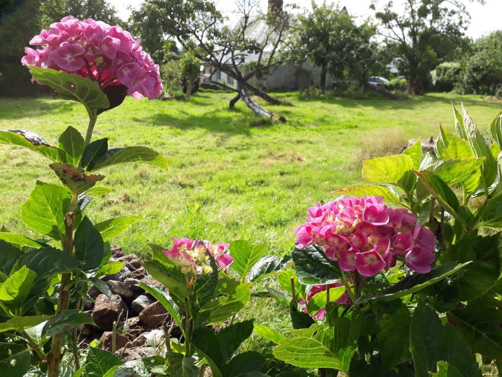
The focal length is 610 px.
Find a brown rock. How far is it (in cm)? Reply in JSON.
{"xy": [108, 311], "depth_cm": 134.5}
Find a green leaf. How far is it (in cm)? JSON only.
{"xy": [414, 283], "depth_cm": 77.4}
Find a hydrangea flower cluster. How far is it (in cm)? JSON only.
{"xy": [367, 236], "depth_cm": 79.8}
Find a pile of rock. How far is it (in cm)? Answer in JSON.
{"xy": [131, 309], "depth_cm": 145.4}
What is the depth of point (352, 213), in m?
0.816
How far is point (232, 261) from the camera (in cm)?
89.7
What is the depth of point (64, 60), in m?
0.842
